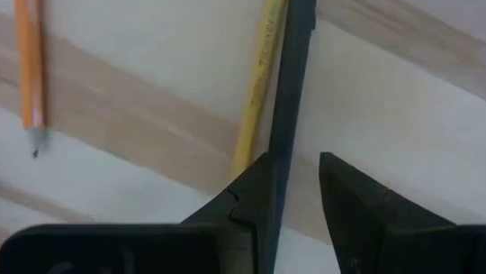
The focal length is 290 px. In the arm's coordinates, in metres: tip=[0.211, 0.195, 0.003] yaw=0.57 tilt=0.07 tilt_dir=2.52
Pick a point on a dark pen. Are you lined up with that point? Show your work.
Dark pen: at (287, 85)
Spot straight below the gripper: (296, 148)
Offset right in the picture ≈ -0.004 m
Offset up in the picture ≈ 0.027 m
Picture right, in the arm's axes = (cos(yaw), sin(yaw)) = (cos(0.57), sin(0.57)) = (0.842, 0.540)
Picture up, in the arm's axes = (-sin(yaw), cos(yaw)) = (-0.540, 0.842)
Move = offset right · picture right + offset up · picture up = -0.004 · (0.842, 0.540) + 0.027 · (-0.540, 0.842) = (-0.018, 0.021) m
New position = tip + move = (0.211, 0.195) + (-0.018, 0.021) = (0.193, 0.216) m
Length of the move = √((-0.018)² + 0.021²) = 0.028 m
Lined up (within 0.02 m)? 0.028 ≥ 0.02, so no
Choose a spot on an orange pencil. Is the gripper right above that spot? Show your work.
Orange pencil: at (28, 49)
Spot straight below the gripper: (296, 148)
Offset right in the picture ≈ -0.109 m
Offset up in the picture ≈ 0.040 m
Picture right, in the arm's axes = (cos(yaw), sin(yaw)) = (cos(0.57), sin(0.57)) = (0.842, 0.540)
Picture up, in the arm's axes = (-sin(yaw), cos(yaw)) = (-0.540, 0.842)
Move = offset right · picture right + offset up · picture up = -0.109 · (0.842, 0.540) + 0.040 · (-0.540, 0.842) = (-0.113, -0.025) m
New position = tip + move = (0.211, 0.195) + (-0.113, -0.025) = (0.098, 0.170) m
Length of the move = √((-0.113)² + (-0.025)²) = 0.116 m
Lined up (within 0.02 m)? 0.116 ≥ 0.02, so no
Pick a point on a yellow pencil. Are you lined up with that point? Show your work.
Yellow pencil: at (262, 57)
Spot straight below the gripper: (296, 148)
Offset right in the picture ≈ -0.014 m
Offset up in the picture ≈ 0.037 m
Picture right, in the arm's axes = (cos(yaw), sin(yaw)) = (cos(0.57), sin(0.57)) = (0.842, 0.540)
Picture up, in the arm's axes = (-sin(yaw), cos(yaw)) = (-0.540, 0.842)
Move = offset right · picture right + offset up · picture up = -0.014 · (0.842, 0.540) + 0.037 · (-0.540, 0.842) = (-0.032, 0.024) m
New position = tip + move = (0.211, 0.195) + (-0.032, 0.024) = (0.179, 0.219) m
Length of the move = √((-0.032)² + 0.024²) = 0.040 m
Lined up (within 0.02 m)? 0.040 ≥ 0.02, so no
